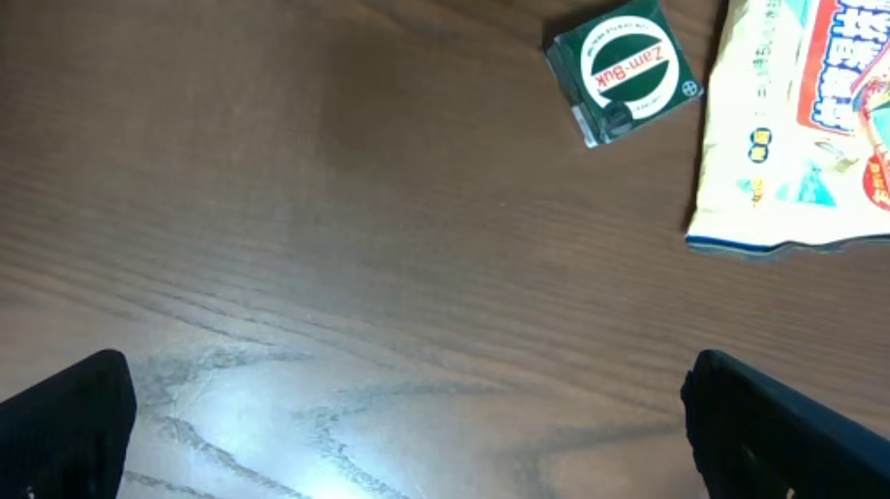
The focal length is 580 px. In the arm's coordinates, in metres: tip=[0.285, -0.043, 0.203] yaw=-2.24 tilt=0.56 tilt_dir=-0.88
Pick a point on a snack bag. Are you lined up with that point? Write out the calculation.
Snack bag: pixel (835, 135)
Where the gripper would land: (348, 281)
Offset right in the picture ≈ 0.248 m
Offset up in the picture ≈ 0.079 m
Picture right, in the arm's axes = (cos(yaw), sin(yaw)) = (cos(-2.24), sin(-2.24)) = (-0.620, -0.784)
Picture up, in the arm's axes = (-sin(yaw), cos(yaw)) = (0.784, -0.620)
Move = offset right × picture right + offset up × picture up = 0.248 × (-0.620, -0.784) + 0.079 × (0.784, -0.620) = (-0.092, -0.243) m
Goal = tip + move = (0.285, -0.043) + (-0.092, -0.243) = (0.193, -0.286) m
Distance to move = √((-0.092)² + (-0.243)²) = 0.260 m
Lined up (within 0.02 m)? 0.260 ≥ 0.02, so no
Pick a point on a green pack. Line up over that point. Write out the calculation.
Green pack: pixel (619, 64)
Where the gripper would land: (348, 281)
Offset right in the picture ≈ 0.139 m
Offset up in the picture ≈ 0.115 m
Picture right, in the arm's axes = (cos(yaw), sin(yaw)) = (cos(-2.24), sin(-2.24)) = (-0.620, -0.784)
Picture up, in the arm's axes = (-sin(yaw), cos(yaw)) = (0.784, -0.620)
Move = offset right × picture right + offset up × picture up = 0.139 × (-0.620, -0.784) + 0.115 × (0.784, -0.620) = (0.004, -0.180) m
Goal = tip + move = (0.285, -0.043) + (0.004, -0.180) = (0.289, -0.223) m
Distance to move = √(0.004² + (-0.180)²) = 0.180 m
Already lined up (within 0.02 m)? 0.180 ≥ 0.02, so no
